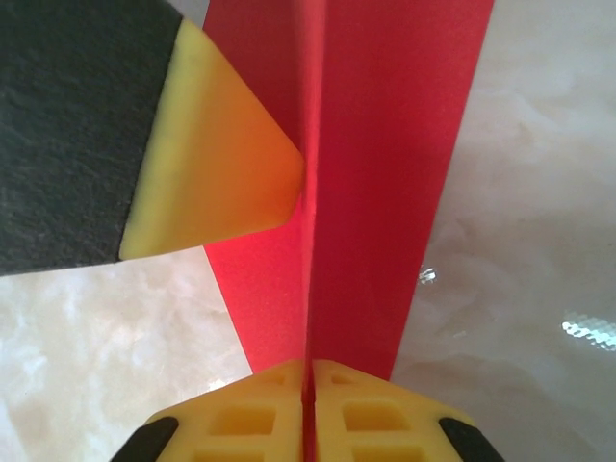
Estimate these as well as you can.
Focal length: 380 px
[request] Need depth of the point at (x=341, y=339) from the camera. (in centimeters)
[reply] 10.3 cm
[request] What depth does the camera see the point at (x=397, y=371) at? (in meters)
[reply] 0.097 m
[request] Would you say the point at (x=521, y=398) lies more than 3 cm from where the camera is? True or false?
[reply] True
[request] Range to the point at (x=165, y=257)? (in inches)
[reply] 5.1 in
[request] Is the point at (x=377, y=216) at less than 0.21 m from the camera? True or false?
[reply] True
